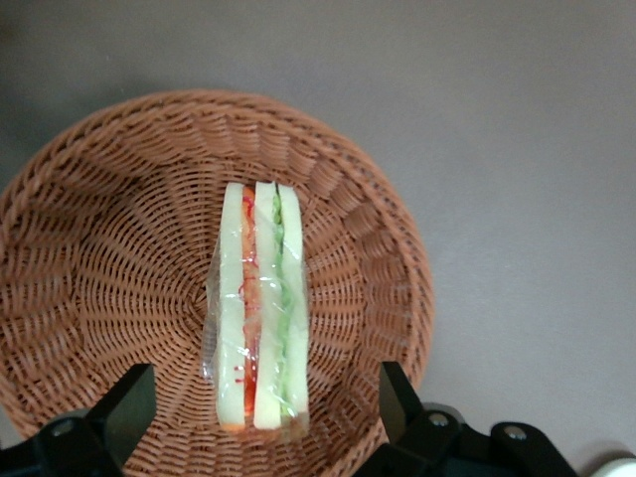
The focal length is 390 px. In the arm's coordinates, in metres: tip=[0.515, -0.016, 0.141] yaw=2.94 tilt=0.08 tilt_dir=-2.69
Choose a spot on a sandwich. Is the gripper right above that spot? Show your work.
Sandwich: pixel (259, 297)
Spot straight below the gripper: (292, 332)
Error right in the image ≈ -0.017 m
Error up in the image ≈ 0.017 m
Image right, in the arm's axes = (cos(yaw), sin(yaw)) = (cos(2.94), sin(2.94)) = (-0.980, 0.200)
Image up, in the arm's axes = (-sin(yaw), cos(yaw)) = (-0.200, -0.980)
Move = error right * image right + error up * image up = -0.017 * (-0.980, 0.200) + 0.017 * (-0.200, -0.980) = (0.013, -0.020) m
New position = tip + move = (0.515, -0.016) + (0.013, -0.020) = (0.528, -0.036) m
Distance to move = sqrt(0.013^2 + (-0.020)^2) = 0.024 m
Lined up (within 0.02 m)? 0.024 >= 0.02, so no
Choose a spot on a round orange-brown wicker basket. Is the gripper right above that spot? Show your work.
Round orange-brown wicker basket: pixel (110, 230)
Spot straight below the gripper: (292, 332)
Error right in the image ≈ -0.128 m
Error up in the image ≈ 0.050 m
Image right, in the arm's axes = (cos(yaw), sin(yaw)) = (cos(2.94), sin(2.94)) = (-0.980, 0.200)
Image up, in the arm's axes = (-sin(yaw), cos(yaw)) = (-0.200, -0.980)
Move = error right * image right + error up * image up = -0.128 * (-0.980, 0.200) + 0.050 * (-0.200, -0.980) = (0.115, -0.075) m
New position = tip + move = (0.515, -0.016) + (0.115, -0.075) = (0.630, -0.091) m
Distance to move = sqrt(0.115^2 + (-0.075)^2) = 0.137 m
Lined up (within 0.02 m)? 0.137 >= 0.02, so no
